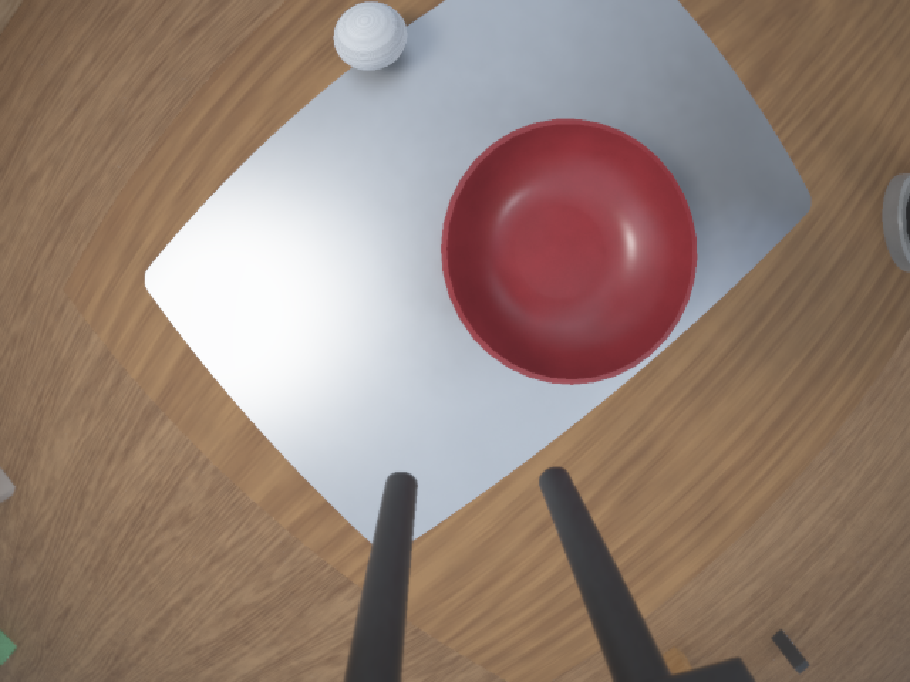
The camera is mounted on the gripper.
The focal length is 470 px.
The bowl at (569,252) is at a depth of 273mm.
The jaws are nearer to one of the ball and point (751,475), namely the ball.
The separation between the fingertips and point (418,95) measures 226mm.
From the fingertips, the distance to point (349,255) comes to 179mm.
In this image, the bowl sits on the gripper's right.
